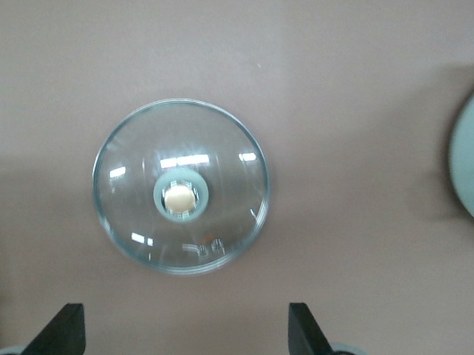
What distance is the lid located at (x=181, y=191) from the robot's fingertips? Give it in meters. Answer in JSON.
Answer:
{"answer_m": 0.260}
